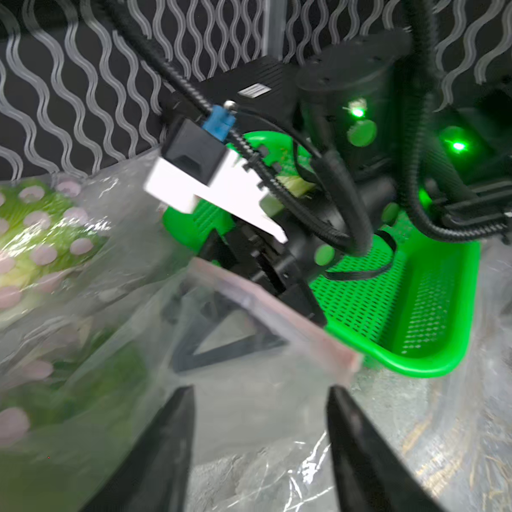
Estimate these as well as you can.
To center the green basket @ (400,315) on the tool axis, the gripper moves 19 centimeters right and 17 centimeters down.
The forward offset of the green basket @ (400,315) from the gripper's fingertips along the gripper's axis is 25 centimeters.
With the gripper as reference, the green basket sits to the right.
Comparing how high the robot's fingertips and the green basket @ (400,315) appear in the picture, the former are lower.
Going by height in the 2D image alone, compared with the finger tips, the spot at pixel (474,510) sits lower.
